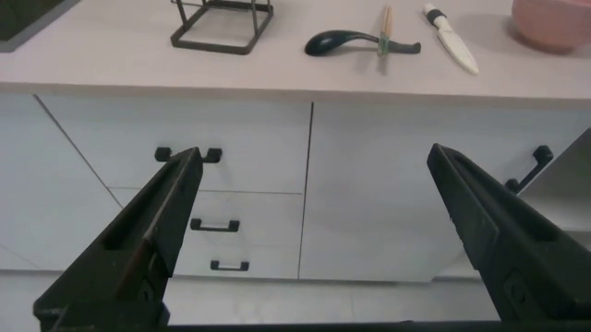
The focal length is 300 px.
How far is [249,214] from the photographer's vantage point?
621 mm

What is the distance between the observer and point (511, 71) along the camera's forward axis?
0.424 metres

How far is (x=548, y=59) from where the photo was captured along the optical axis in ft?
1.508

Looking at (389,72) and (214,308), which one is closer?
(389,72)

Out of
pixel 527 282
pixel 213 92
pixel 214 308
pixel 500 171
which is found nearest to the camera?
pixel 527 282

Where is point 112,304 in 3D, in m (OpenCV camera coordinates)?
(-0.038, 0.028, 0.063)

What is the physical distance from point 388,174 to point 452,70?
18.7cm

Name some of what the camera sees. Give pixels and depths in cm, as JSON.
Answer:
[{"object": "spoon", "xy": [343, 41], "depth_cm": 41.6}]

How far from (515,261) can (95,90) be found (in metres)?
0.443

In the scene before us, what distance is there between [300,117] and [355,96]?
8.2cm

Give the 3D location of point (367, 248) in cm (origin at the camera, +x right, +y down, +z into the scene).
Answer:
(18.4, 19.0, 74.6)

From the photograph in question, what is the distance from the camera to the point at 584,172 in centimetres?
81.4

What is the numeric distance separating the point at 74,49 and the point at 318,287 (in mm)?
885

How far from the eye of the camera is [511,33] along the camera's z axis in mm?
514

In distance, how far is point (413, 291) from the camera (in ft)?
3.250

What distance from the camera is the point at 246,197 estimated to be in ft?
1.888

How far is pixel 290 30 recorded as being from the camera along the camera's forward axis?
18.56 inches

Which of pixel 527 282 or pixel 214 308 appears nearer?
pixel 527 282
